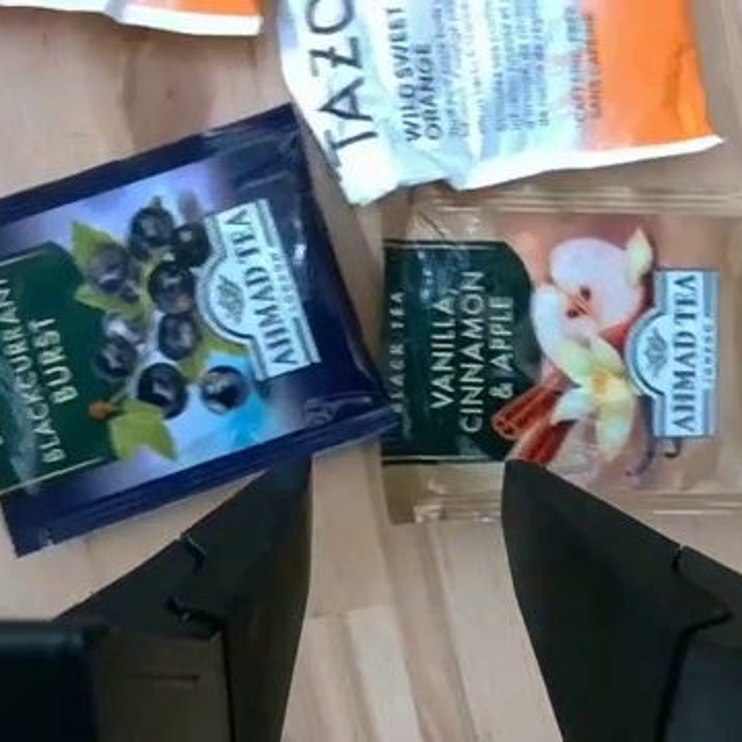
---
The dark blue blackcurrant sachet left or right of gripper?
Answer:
left
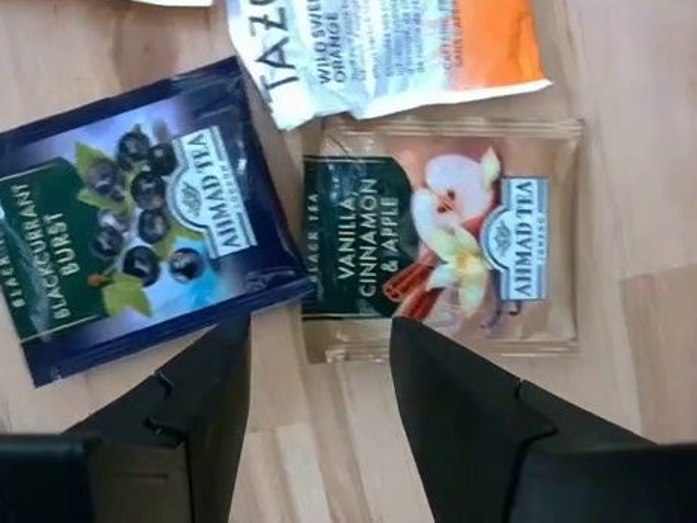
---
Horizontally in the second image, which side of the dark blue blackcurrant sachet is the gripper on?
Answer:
right
